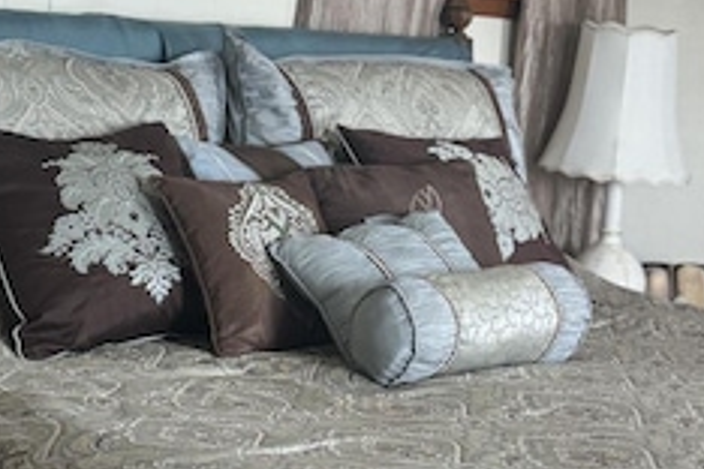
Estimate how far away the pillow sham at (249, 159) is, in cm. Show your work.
Edges: (187, 159), (333, 159)
True span ≈ 27.8 cm
Span in pixels = 333 - 187 = 146 px
Focal length ≈ 1880 px
Distance from the camera = focal length * true span / span in pixels = 1880 * 27.8 / 146 = 358.0 cm
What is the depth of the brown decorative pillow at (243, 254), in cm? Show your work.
Edges: (239, 183), (239, 356)
True span ≈ 29.5 cm
Span in pixels = 356 - 183 = 173 px
Distance from the camera = focal length * true span / span in pixels = 1880 * 29.5 / 173 = 320.6 cm
